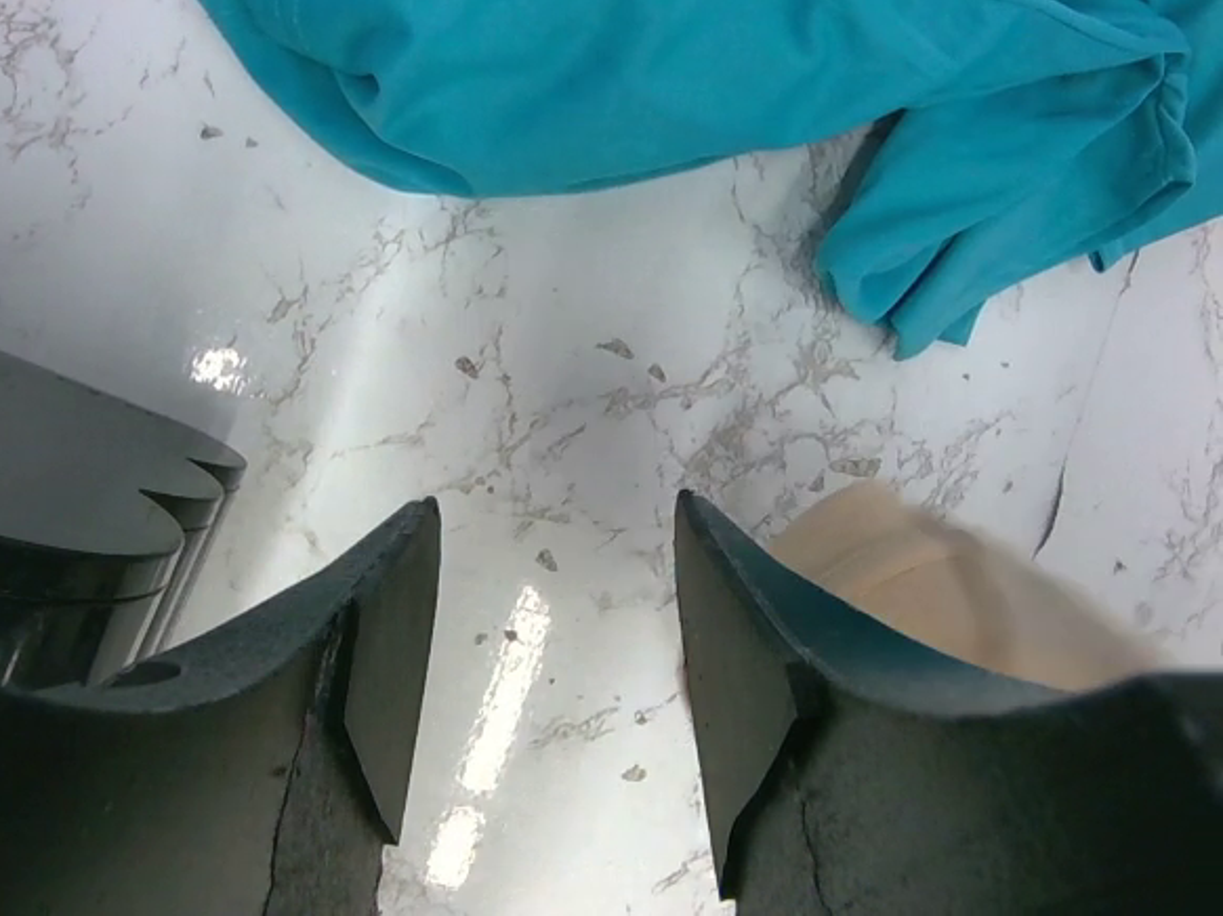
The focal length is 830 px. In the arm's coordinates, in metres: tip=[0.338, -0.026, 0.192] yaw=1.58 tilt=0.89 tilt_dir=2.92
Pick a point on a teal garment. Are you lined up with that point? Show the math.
Teal garment: pixel (488, 53)
Spot straight below the gripper: (435, 455)
Gap right in the picture ≈ 0.011 m
Gap up in the picture ≈ 0.135 m
Picture right, in the arm's axes = (cos(yaw), sin(yaw)) = (cos(1.58), sin(1.58)) = (-0.009, 1.000)
Picture up, in the arm's axes = (-sin(yaw), cos(yaw)) = (-1.000, -0.009)
Move = gap right × picture right + gap up × picture up = 0.011 × (-0.009, 1.000) + 0.135 × (-1.000, -0.009) = (-0.135, 0.010) m
New position = tip + move = (0.338, -0.026) + (-0.135, 0.010) = (0.203, -0.016) m
Distance to move = √((-0.135)² + 0.010²) = 0.135 m
Lined up (within 0.02 m)? 0.135 ≥ 0.02, so no
